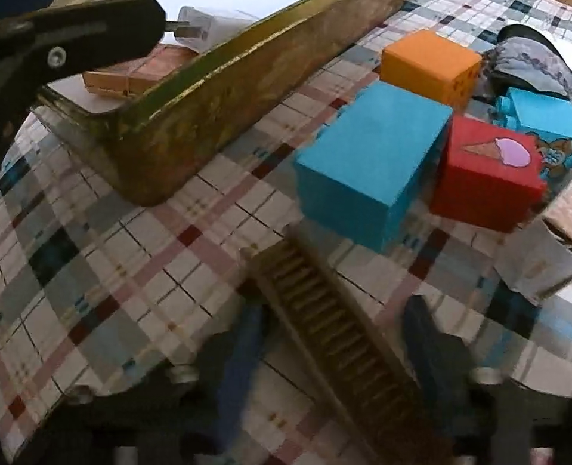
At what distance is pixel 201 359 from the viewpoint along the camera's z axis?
0.282 feet

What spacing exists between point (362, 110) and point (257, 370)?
0.107 meters

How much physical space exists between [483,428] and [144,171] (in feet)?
0.475

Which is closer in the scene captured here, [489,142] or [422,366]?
[422,366]

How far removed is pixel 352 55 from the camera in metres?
0.221

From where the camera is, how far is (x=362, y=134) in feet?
0.441

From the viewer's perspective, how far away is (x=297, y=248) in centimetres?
13.0

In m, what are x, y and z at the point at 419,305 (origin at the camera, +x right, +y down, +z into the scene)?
(0.040, 0.023, 0.106)

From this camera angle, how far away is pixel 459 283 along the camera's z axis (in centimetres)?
12.8

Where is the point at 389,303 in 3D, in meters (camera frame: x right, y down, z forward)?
(0.037, 0.026, 0.127)

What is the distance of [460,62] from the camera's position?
0.146 metres

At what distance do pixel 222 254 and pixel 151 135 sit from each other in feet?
0.180

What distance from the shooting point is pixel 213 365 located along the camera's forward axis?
83 millimetres

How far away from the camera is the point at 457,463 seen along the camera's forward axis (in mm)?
91

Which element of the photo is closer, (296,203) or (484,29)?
(296,203)

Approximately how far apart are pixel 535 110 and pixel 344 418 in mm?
154

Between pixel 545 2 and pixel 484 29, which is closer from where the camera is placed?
pixel 484 29
